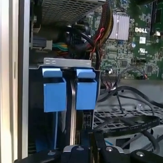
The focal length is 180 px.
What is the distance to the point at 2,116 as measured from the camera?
299mm

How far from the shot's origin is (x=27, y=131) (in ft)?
0.48

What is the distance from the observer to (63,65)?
0.16 meters

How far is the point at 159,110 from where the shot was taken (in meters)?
0.35

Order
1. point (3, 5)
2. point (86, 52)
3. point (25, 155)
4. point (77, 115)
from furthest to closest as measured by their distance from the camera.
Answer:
point (3, 5), point (86, 52), point (77, 115), point (25, 155)

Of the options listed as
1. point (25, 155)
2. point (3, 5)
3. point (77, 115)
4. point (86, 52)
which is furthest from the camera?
point (3, 5)

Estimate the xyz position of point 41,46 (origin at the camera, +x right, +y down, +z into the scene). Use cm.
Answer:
(-3.8, -3.3, 16.8)

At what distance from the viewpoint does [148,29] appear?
13.33 inches

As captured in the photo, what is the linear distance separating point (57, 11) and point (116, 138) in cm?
18.5

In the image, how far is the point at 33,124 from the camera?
300 millimetres

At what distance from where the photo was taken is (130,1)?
319 mm

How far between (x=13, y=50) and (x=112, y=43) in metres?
0.17

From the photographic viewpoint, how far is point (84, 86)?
16.7cm

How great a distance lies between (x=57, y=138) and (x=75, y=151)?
0.11 metres

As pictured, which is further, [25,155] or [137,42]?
[137,42]

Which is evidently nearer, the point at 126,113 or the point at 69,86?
the point at 69,86

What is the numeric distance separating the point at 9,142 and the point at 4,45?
16.7cm

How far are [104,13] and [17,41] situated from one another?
0.496 ft

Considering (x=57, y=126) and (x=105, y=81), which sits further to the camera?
(x=105, y=81)

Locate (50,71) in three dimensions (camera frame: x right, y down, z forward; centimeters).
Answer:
(-2.6, -0.8, 15.0)

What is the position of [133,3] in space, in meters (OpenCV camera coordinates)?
(0.092, -0.139, 0.321)

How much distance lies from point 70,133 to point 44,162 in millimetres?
85

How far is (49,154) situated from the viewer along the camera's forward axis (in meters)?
0.10
